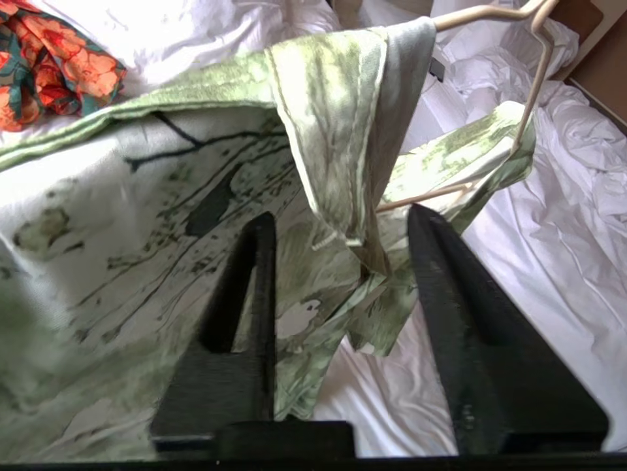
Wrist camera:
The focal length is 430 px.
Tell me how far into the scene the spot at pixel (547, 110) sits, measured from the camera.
173 cm

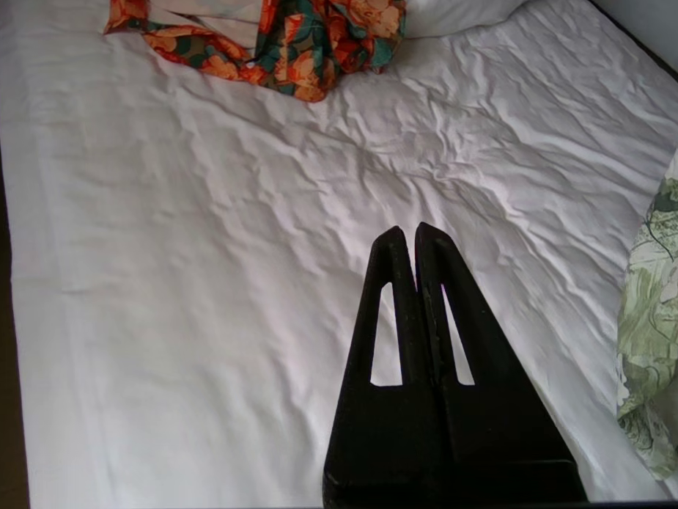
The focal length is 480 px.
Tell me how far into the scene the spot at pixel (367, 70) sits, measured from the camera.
79 cm

